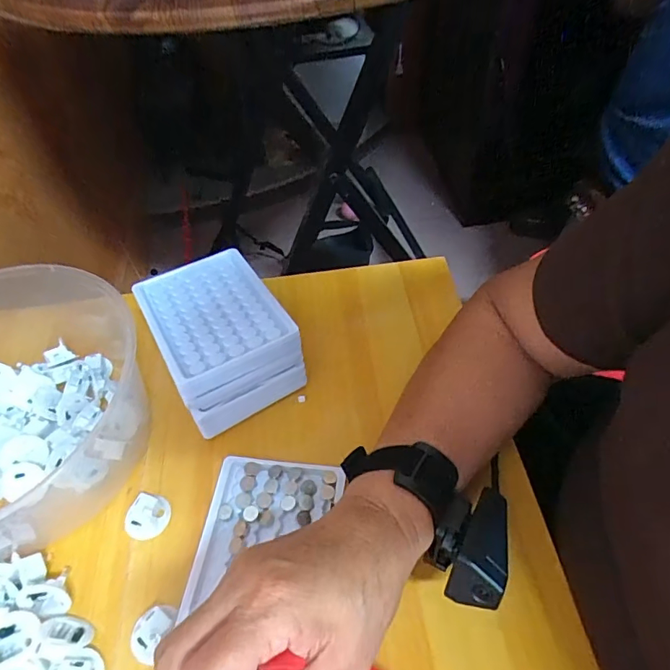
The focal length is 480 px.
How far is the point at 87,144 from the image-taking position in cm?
117.3

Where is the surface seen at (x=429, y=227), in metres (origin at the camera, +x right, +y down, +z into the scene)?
(0.275, -0.316, 1.389)

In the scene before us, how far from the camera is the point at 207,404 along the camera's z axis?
36.5 centimetres

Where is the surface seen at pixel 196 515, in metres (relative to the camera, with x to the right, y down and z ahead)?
(-0.106, 0.138, 0.363)

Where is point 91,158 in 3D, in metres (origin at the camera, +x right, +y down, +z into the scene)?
(-0.625, -0.453, 1.220)

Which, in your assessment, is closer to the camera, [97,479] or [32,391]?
[97,479]

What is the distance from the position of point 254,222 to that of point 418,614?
52.48 inches

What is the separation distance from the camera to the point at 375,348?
0.46 m

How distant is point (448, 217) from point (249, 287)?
1.11 metres

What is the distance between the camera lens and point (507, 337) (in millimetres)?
341

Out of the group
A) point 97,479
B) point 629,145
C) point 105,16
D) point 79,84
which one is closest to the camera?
point 97,479

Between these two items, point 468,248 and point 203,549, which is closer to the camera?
point 203,549

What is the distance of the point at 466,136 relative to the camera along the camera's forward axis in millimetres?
1116

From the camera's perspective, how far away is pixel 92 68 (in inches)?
39.93

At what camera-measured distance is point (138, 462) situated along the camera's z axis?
37.9cm

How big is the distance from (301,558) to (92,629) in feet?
0.62

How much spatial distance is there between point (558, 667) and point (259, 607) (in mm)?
204

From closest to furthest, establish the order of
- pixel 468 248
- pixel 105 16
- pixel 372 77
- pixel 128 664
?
pixel 128 664
pixel 105 16
pixel 372 77
pixel 468 248

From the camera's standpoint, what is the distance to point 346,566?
0.737ft

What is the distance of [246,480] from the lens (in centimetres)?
36.7

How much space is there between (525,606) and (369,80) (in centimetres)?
83.0

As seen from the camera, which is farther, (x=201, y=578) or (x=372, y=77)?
(x=372, y=77)

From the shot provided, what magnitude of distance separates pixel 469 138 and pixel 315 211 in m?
0.42
